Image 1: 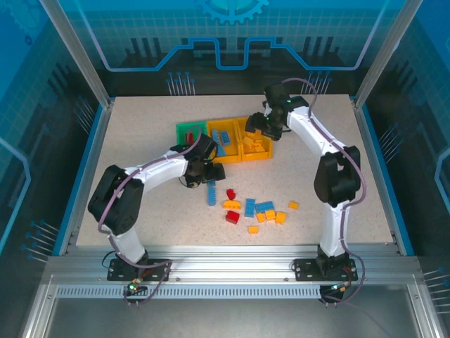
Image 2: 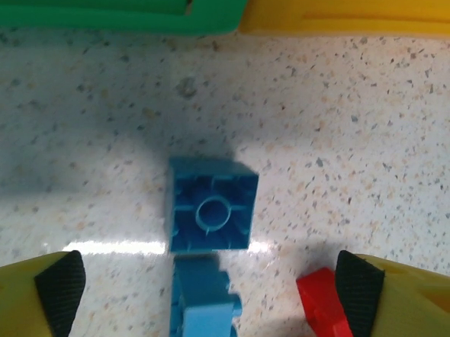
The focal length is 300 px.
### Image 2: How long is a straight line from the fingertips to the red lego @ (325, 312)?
7.9 cm

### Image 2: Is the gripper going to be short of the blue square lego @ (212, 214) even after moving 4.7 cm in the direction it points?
No

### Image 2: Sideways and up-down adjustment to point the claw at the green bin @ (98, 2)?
Left: 2.9 cm and up: 7.4 cm

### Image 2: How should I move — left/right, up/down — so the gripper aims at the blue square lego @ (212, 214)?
Right: 0.1 cm and up: 0.2 cm

